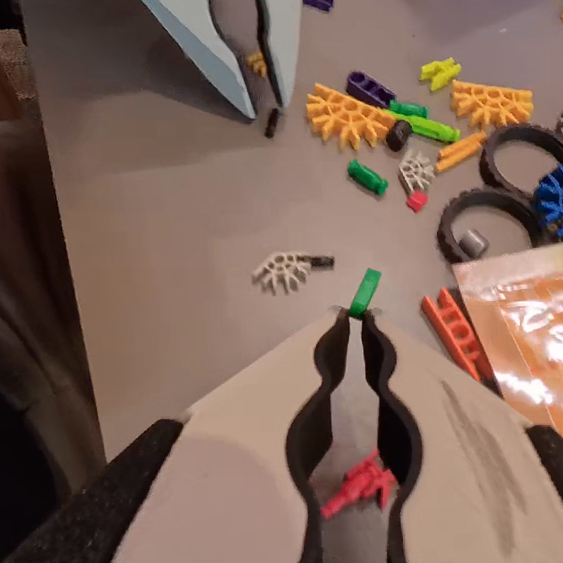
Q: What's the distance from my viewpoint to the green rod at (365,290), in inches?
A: 6.7in
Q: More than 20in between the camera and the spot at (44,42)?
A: No
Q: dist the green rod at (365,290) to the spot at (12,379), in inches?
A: 8.1in
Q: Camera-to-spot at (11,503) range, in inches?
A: 8.6in
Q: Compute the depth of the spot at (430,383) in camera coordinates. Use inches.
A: 4.0in
